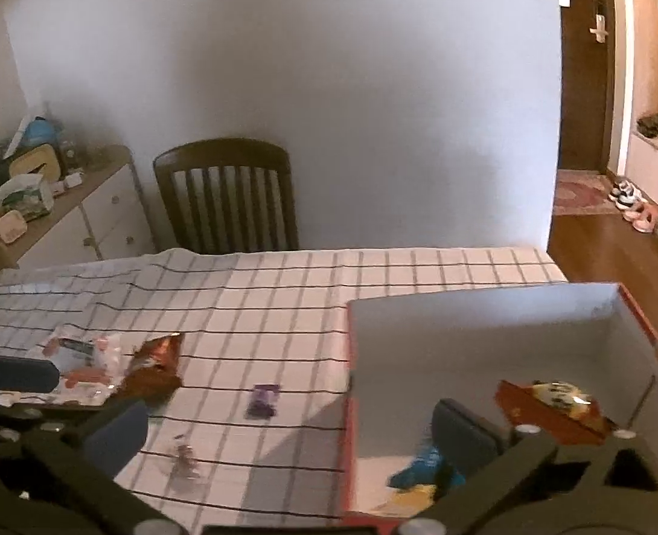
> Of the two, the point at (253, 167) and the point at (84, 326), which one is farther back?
the point at (253, 167)
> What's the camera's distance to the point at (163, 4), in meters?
1.025 meters
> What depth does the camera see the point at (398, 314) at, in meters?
0.403 meters
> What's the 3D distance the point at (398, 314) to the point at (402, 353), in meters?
0.045 meters
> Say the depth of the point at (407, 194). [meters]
1.285 meters
